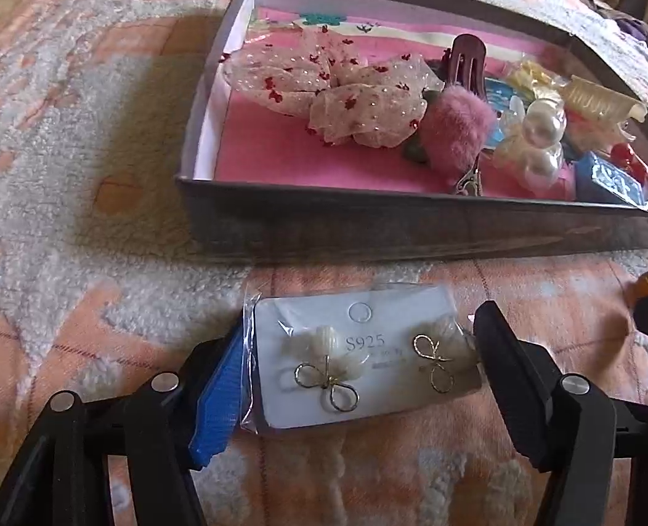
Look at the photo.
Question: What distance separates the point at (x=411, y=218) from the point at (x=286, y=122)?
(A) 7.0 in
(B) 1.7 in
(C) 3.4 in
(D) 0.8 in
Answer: C

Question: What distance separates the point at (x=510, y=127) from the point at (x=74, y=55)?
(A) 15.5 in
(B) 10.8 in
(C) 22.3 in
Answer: B

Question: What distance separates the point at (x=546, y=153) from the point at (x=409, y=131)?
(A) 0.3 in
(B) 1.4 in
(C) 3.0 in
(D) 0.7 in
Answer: C

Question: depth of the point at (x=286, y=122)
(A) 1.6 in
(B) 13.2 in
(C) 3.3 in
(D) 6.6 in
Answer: D

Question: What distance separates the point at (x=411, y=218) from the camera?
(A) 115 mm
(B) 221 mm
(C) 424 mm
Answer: A

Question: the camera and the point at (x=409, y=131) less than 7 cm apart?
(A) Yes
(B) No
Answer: B

